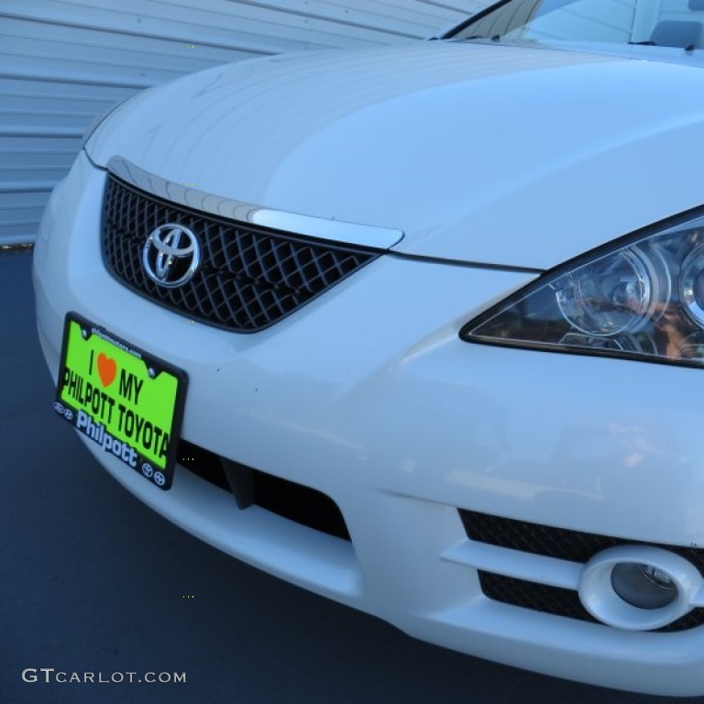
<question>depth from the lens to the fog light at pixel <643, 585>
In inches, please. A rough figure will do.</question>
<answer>Approximately 65 inches.</answer>
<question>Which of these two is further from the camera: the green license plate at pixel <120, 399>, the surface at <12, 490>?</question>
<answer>The surface at <12, 490>.</answer>
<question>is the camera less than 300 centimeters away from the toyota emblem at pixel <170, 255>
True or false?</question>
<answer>True.</answer>
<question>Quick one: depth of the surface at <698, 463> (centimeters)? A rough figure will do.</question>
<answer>Approximately 153 centimeters.</answer>
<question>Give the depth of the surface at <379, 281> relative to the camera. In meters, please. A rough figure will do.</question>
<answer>Approximately 1.66 meters.</answer>
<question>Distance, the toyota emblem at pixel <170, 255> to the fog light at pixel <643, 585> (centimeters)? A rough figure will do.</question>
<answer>Approximately 83 centimeters.</answer>
